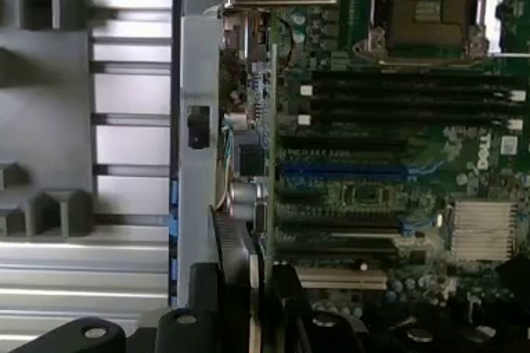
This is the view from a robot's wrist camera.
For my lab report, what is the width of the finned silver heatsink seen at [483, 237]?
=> Close to 4.5 cm.
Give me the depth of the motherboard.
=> Looks like 38.4 cm.
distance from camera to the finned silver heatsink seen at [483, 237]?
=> I'd say 39.6 cm.
